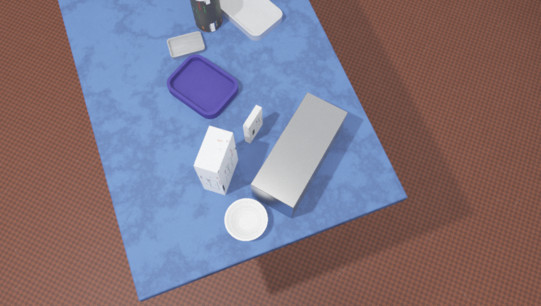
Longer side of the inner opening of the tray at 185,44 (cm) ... 7.7
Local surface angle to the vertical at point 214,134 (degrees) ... 90
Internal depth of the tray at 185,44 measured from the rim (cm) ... 1.0
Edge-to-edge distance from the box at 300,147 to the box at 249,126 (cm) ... 6.5
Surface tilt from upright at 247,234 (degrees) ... 45
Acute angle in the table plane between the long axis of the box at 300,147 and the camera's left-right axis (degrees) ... 60
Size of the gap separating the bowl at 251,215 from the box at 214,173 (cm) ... 3.1
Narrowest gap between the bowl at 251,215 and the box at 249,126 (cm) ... 13.1
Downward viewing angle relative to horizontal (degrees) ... 69
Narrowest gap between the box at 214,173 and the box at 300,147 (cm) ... 5.5
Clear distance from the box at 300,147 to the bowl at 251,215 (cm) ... 0.9
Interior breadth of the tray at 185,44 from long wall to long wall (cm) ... 4.9
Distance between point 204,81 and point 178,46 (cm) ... 11.8
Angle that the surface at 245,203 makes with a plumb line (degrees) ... 44
